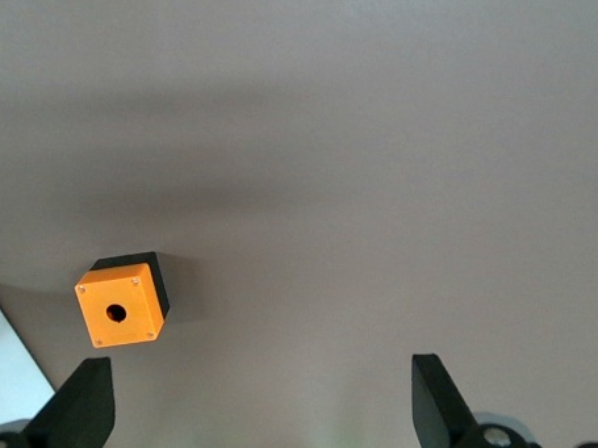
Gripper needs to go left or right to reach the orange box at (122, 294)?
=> left
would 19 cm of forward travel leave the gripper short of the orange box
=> Yes
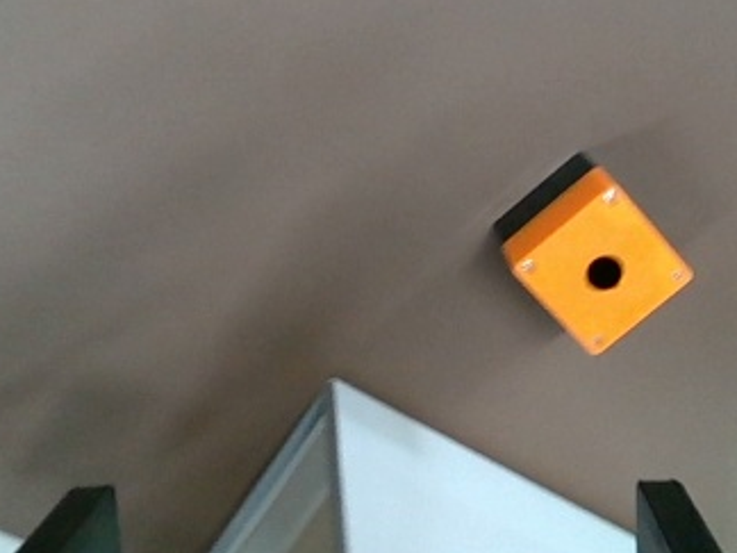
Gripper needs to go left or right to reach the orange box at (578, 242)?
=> right
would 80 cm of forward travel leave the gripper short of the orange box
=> No
